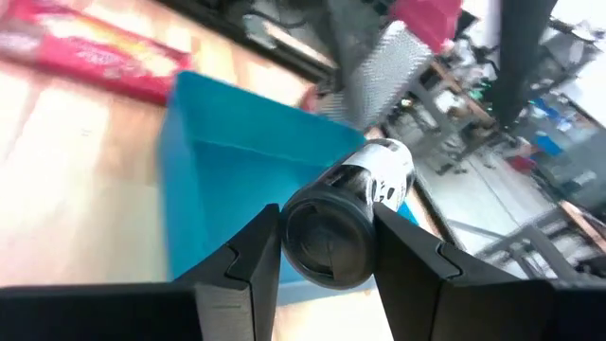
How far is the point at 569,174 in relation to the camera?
13.984 feet

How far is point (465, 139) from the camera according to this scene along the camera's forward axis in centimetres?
340.4

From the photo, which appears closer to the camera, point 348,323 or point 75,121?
point 75,121

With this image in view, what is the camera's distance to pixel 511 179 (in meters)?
5.18

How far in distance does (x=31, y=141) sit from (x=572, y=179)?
5636 mm

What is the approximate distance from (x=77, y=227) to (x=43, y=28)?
18.5 centimetres

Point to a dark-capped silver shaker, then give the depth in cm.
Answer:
(346, 223), 9.2 cm

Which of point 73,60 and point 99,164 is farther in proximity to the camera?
point 73,60

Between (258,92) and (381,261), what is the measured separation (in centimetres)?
39.6

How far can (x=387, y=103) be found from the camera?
421 millimetres

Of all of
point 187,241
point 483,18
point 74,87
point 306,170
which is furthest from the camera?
point 483,18

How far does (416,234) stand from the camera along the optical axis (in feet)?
0.26

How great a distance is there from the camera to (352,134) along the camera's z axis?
39.9cm

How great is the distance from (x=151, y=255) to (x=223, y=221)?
0.07 meters

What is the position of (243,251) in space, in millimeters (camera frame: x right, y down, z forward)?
(-13, 19, 70)

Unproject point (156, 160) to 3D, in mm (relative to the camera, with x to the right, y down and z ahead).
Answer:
(-123, -7, 261)

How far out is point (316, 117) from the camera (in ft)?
1.16

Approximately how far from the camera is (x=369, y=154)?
12.3cm
